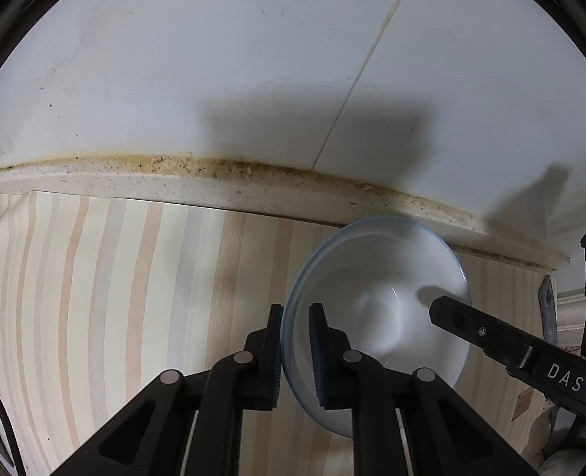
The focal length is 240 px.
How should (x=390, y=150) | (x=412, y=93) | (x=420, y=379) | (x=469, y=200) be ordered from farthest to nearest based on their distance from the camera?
(x=469, y=200), (x=390, y=150), (x=412, y=93), (x=420, y=379)

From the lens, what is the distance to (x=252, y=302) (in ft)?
0.541

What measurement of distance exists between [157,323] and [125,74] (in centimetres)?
16.5

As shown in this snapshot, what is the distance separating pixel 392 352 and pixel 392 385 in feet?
0.323

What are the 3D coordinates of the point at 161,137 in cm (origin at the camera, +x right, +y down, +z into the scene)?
(-8.9, -6.9, 13.6)

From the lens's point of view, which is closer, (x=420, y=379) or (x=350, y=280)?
(x=420, y=379)

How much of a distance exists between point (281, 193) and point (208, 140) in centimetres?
6.0

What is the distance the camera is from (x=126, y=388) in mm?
126

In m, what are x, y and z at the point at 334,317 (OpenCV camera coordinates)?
(0.028, 0.052, 0.152)

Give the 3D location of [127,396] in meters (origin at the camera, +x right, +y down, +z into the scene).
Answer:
(-0.132, 0.124, 0.124)

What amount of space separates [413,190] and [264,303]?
14.4 cm

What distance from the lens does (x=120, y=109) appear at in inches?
4.26

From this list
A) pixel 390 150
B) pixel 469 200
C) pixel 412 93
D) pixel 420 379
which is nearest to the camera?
pixel 420 379

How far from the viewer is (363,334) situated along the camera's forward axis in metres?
0.151

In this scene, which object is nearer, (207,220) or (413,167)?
(413,167)

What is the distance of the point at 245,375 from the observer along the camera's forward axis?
68 mm

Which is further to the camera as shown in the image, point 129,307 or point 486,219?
point 486,219

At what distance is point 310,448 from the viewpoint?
5.47 inches

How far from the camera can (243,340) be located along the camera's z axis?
157 millimetres

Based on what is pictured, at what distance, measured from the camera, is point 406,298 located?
0.153 meters

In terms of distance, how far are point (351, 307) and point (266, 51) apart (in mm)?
157

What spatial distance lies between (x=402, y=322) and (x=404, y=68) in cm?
15.7

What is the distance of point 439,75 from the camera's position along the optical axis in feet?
0.250
